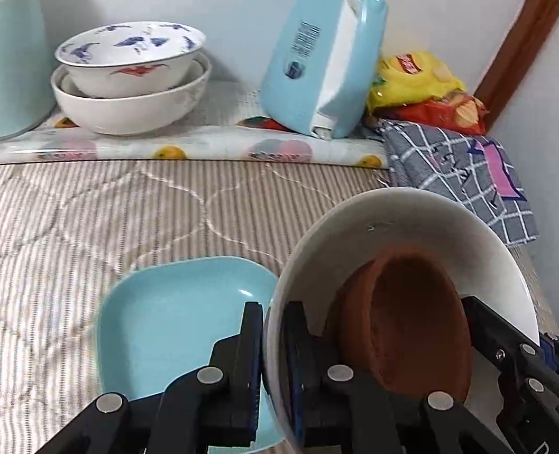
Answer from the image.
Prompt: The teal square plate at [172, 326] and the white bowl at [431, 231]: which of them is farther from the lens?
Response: The teal square plate is farther.

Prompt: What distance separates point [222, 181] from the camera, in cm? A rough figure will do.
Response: The depth is 35 centimetres.

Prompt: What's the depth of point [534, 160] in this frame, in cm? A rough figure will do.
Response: 50 centimetres from the camera.

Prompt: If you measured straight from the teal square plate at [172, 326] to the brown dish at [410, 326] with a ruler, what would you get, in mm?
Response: Just about 178 millimetres.

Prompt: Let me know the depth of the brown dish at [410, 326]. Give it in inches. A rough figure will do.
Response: 5 inches from the camera.

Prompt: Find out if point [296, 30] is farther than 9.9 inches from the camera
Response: yep

